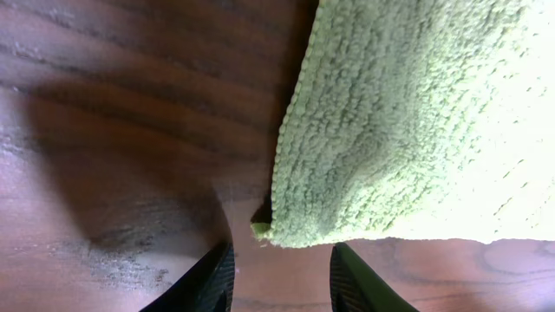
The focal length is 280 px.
To aim the arm at the cloth at (416, 122), jog it 4.7 centimeters right and 4.1 centimeters up.
The scene depth at the cloth at (416, 122) is 9.5 centimeters.
